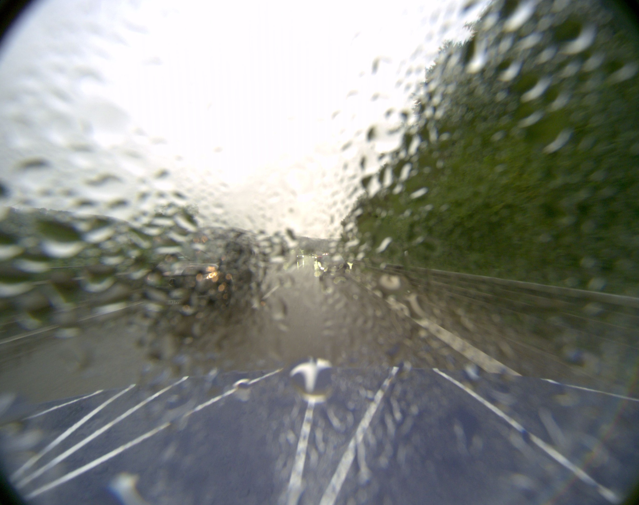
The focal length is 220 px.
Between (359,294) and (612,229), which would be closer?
(612,229)

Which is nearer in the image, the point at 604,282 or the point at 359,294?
the point at 604,282

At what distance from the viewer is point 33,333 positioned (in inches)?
205

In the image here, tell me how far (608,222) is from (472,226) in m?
4.05

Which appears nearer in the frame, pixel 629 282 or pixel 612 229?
pixel 629 282

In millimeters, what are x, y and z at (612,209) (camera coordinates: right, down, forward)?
(6545, -1017, 5030)

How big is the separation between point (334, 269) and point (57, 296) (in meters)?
11.6

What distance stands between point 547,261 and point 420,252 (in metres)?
6.34

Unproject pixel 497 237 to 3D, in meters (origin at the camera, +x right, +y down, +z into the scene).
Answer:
(6.64, -0.65, 8.43)

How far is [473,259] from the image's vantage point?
26.3 ft

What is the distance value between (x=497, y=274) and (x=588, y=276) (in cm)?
231

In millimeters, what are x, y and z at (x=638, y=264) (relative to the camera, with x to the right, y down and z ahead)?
(6319, 198, 4468)

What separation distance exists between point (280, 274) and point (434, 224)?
11158 millimetres

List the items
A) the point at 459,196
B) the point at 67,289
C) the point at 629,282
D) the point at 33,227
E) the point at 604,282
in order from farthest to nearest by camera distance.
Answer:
the point at 33,227, the point at 459,196, the point at 67,289, the point at 604,282, the point at 629,282

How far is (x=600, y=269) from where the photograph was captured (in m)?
4.81

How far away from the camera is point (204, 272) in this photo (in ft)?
19.8

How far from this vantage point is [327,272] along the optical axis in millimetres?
14883

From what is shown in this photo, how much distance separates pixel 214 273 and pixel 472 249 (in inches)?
394

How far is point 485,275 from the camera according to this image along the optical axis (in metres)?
7.83

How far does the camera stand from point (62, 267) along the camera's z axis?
11419 millimetres

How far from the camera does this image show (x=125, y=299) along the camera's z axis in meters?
8.08

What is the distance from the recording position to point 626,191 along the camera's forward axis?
452 centimetres

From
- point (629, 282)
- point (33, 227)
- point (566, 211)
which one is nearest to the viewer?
point (629, 282)
